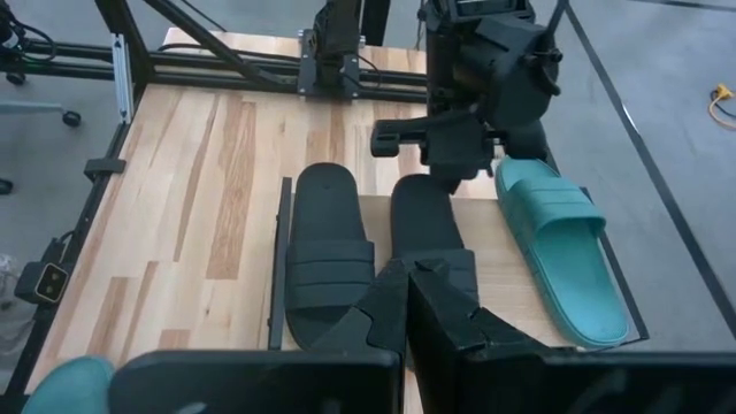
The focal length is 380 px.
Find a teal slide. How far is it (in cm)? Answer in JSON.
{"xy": [556, 220], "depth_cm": 42.8}
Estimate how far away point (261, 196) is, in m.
0.640
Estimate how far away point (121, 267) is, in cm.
54.6
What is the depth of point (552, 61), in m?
0.276
